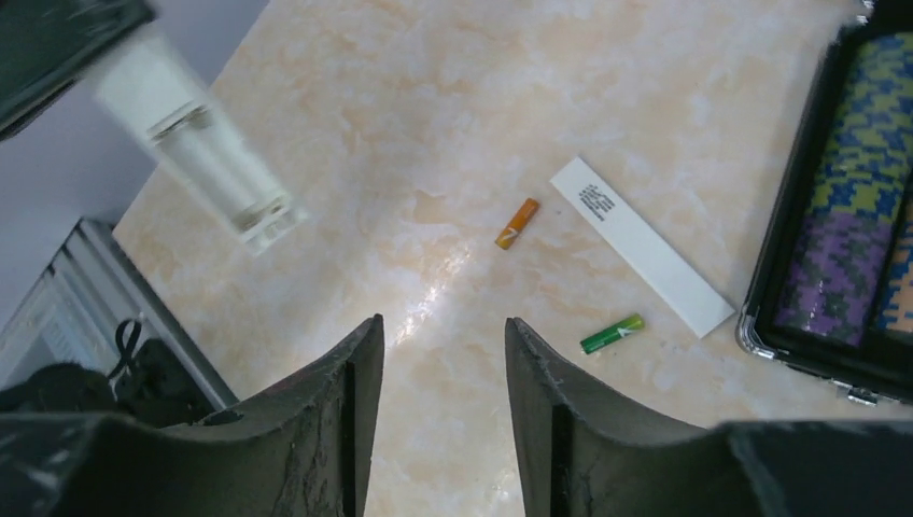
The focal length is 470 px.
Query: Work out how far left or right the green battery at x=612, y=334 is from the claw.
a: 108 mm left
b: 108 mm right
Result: b: 108 mm right
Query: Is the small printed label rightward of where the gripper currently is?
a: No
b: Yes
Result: b: Yes
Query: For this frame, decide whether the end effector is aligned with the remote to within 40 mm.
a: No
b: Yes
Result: a: No
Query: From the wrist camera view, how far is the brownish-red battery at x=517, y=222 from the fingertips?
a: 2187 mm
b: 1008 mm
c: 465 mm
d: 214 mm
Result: d: 214 mm
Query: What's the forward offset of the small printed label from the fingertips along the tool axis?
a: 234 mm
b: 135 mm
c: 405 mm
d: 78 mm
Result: b: 135 mm
